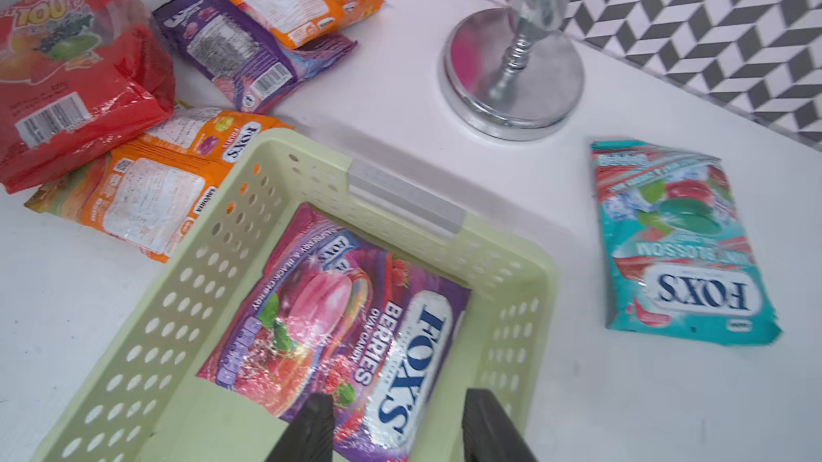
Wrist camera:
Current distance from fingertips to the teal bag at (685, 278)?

Looks like 31.9 centimeters.

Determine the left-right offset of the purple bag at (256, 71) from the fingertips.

About 11.8 centimeters to the left, I think.

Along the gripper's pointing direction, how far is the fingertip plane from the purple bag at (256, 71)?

That'd be 28.9 centimeters.

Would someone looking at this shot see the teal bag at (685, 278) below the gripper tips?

No.

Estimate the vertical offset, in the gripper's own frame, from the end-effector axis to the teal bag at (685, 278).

Shift 9.4 centimeters down.

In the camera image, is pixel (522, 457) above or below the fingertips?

Pixel (522, 457) appears below the fingertips in the camera image.

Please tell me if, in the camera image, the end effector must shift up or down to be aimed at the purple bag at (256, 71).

Up.

